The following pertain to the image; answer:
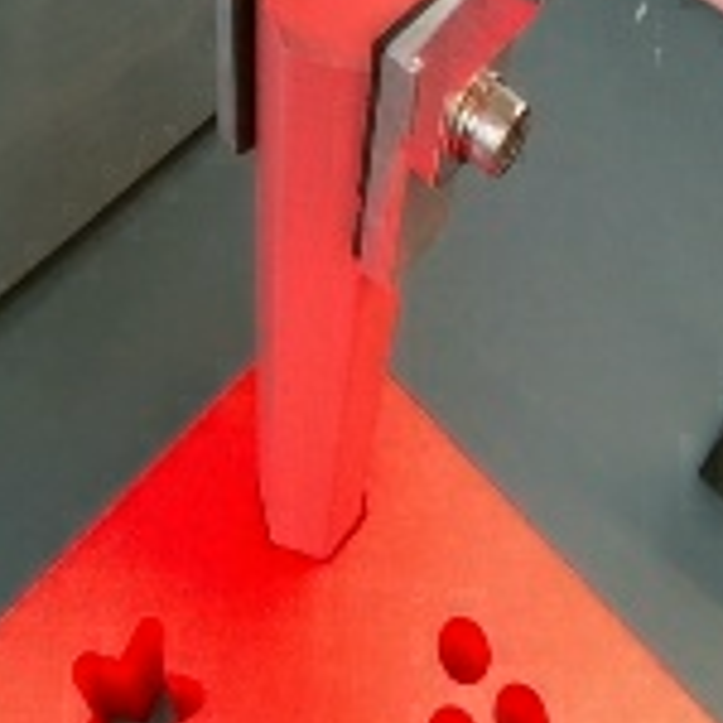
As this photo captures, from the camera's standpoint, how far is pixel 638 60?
431 mm

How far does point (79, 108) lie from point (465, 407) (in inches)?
7.79

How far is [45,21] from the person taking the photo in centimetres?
31.4

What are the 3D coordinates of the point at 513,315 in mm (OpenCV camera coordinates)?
(66, -16, 344)

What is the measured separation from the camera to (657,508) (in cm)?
30.8

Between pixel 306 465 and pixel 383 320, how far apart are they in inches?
1.59

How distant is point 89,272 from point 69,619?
151 millimetres

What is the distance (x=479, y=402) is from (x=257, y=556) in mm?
126

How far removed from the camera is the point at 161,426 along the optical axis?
301 millimetres

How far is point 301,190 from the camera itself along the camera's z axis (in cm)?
13.1

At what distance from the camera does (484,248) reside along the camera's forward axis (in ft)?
1.181

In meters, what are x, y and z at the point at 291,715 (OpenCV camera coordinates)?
(-0.020, 0.073, 0.209)

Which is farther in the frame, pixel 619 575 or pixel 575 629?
pixel 619 575

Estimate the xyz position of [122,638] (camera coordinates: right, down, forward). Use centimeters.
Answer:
(-6.9, 6.0, 21.4)

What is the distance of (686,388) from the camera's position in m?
0.335

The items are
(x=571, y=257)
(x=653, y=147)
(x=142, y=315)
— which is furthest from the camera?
(x=653, y=147)

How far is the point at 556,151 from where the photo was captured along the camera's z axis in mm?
393

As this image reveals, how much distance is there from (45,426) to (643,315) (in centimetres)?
26.1

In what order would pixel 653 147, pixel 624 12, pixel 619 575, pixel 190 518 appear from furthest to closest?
pixel 624 12 > pixel 653 147 > pixel 619 575 > pixel 190 518

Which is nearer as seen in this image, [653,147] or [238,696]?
[238,696]

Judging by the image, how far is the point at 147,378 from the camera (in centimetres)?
31.0

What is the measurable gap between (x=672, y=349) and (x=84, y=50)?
11.00 inches

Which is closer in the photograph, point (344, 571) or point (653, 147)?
point (344, 571)
